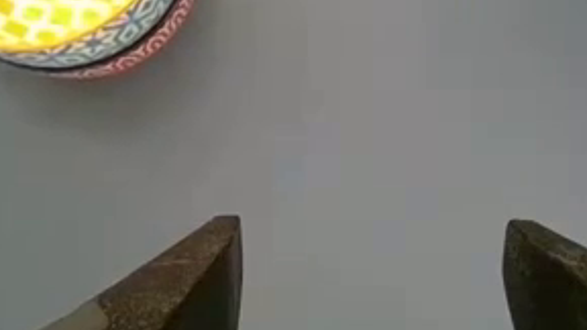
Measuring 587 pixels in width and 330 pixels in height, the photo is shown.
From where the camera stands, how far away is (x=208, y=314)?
86mm

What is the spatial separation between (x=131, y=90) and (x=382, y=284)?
158mm

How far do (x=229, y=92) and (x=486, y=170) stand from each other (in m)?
0.134

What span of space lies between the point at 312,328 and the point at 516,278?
23.4cm

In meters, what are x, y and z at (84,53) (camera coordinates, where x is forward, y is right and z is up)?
(0.274, -0.086, 0.046)

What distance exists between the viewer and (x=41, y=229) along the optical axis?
0.334 m

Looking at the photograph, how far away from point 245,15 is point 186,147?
0.074m

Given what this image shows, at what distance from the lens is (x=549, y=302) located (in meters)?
0.088

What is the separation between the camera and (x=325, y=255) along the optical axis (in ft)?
1.074

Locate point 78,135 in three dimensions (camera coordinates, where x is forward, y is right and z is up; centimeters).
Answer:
(33.8, -10.8, 1.5)

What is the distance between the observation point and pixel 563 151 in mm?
328

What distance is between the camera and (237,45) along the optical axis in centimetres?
33.8

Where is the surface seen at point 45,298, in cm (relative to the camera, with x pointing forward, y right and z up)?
(33.1, -12.1, -6.5)

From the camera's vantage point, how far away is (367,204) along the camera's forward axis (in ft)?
1.079

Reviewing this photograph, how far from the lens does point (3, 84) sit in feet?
1.120

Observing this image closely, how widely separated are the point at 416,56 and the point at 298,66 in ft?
0.198

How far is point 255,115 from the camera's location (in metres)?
0.335

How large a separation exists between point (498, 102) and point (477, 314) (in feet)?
0.345
